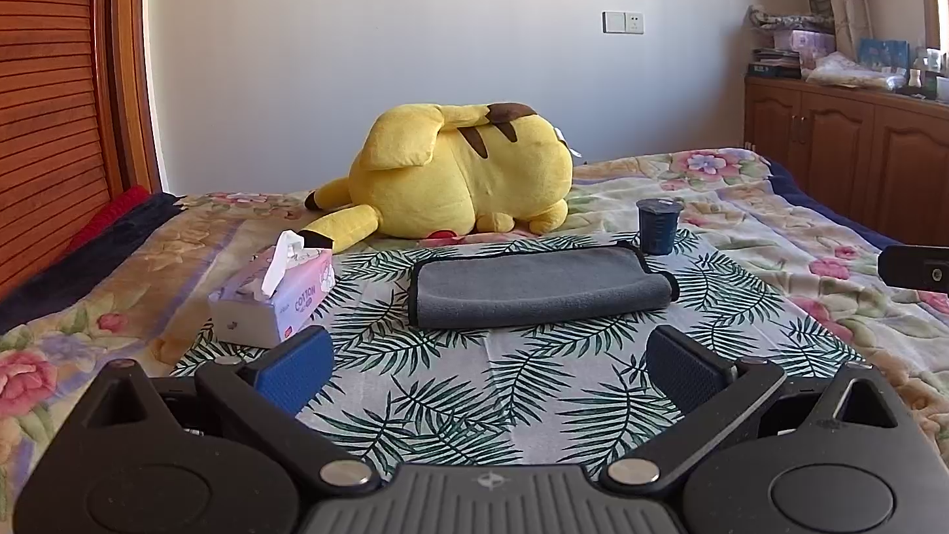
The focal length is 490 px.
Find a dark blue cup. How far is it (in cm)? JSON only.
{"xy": [656, 225], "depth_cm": 64.5}
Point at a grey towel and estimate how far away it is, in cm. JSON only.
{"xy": [541, 290], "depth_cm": 53.8}
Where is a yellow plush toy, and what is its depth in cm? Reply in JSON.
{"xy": [462, 179], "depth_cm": 80.2}
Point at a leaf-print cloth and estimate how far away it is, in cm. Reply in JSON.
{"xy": [488, 385], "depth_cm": 40.1}
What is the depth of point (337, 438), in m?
0.332
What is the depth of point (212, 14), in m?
1.545
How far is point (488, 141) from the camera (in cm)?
81.9
